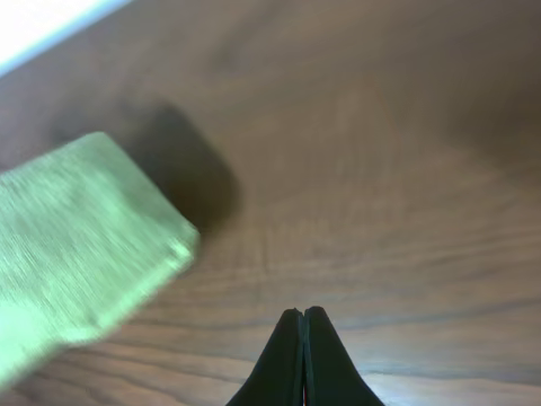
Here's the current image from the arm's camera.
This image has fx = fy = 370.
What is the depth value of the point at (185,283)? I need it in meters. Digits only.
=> 0.269
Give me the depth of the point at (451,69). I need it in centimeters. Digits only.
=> 19.4
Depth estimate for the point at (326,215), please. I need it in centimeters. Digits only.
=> 22.2
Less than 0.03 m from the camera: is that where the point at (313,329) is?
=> nope
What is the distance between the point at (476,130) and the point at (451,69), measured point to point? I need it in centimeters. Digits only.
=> 3.8
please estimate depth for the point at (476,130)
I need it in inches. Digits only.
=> 7.3
